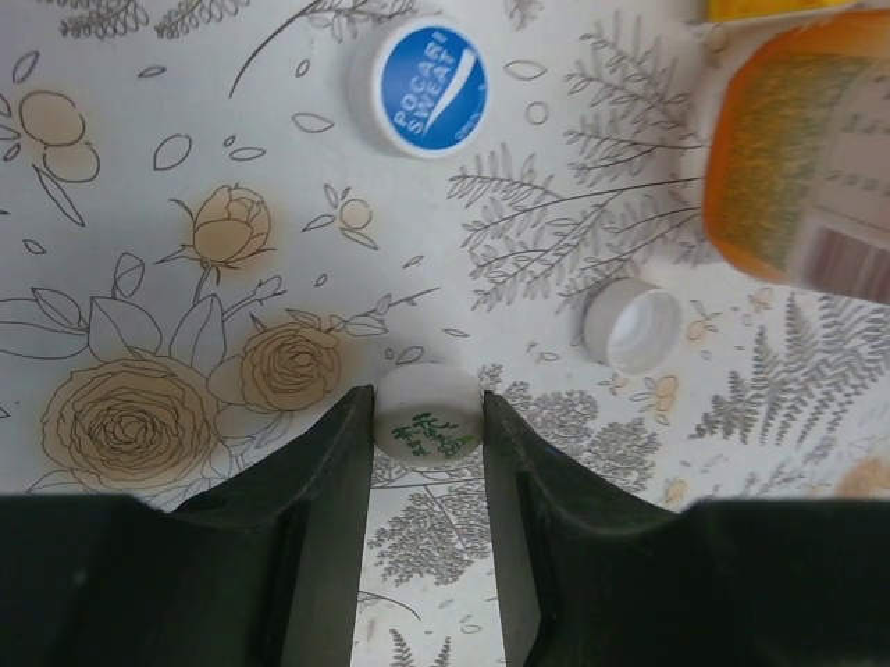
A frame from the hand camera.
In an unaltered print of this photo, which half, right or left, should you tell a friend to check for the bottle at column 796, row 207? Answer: right
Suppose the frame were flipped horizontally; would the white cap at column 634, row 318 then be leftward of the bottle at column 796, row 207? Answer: no
